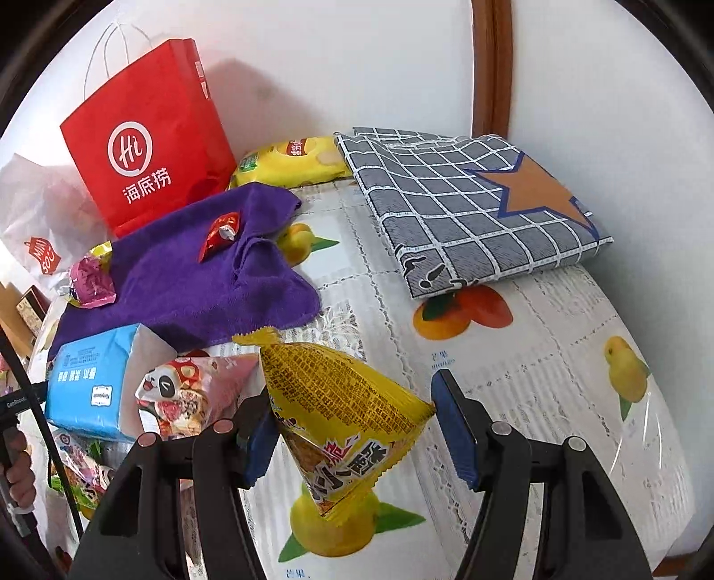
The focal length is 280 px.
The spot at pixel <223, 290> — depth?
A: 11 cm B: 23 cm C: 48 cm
B
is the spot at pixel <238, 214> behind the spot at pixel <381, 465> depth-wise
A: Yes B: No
A
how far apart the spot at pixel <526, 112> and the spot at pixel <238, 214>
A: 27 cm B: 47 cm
B
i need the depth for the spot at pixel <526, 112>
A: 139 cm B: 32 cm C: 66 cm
B
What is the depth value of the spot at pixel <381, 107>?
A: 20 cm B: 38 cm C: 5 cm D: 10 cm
B
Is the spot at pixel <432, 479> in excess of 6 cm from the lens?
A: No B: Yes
B
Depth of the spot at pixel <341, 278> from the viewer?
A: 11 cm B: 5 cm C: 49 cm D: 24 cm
D
